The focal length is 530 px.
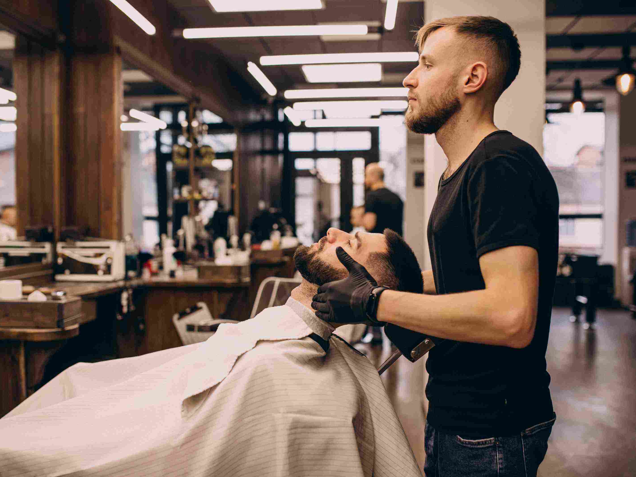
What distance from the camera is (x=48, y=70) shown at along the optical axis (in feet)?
12.3

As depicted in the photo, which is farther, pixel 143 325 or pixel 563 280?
pixel 563 280

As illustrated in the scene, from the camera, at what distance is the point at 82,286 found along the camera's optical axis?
331cm

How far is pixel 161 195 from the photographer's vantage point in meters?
7.01

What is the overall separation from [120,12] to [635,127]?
25.7 feet

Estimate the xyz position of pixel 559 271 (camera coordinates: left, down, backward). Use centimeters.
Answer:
(-289, 39, -647)

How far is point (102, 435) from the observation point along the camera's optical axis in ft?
3.97

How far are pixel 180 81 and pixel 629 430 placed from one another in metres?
4.92

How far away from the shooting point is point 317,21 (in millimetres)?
5462

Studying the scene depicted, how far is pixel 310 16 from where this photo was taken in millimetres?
5382

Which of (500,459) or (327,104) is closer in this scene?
(500,459)

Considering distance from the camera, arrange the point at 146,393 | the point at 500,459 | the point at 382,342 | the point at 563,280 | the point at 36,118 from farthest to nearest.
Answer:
the point at 563,280, the point at 382,342, the point at 36,118, the point at 146,393, the point at 500,459

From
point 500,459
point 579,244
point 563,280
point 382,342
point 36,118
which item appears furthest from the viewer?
point 579,244

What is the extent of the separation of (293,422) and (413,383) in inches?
123

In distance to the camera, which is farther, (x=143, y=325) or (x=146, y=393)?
(x=143, y=325)

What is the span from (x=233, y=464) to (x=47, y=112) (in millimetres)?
3401

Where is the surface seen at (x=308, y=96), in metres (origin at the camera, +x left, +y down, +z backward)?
(0.11, -1.58, -5.97)

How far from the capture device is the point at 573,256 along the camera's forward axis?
6.71 meters

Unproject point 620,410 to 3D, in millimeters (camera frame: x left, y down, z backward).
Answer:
(-2076, 1178, -3724)

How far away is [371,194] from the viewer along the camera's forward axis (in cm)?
497

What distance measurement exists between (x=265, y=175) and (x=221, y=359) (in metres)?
7.93

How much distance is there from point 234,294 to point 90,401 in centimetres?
268

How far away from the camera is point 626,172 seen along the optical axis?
8.49 m
